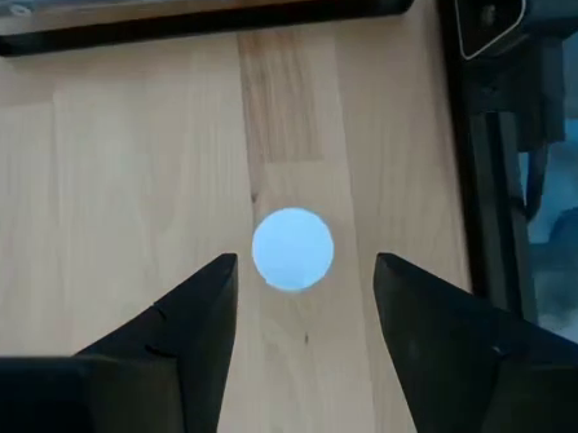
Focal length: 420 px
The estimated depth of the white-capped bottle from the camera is 5.3 inches.
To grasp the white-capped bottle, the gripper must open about 1.0 inches.
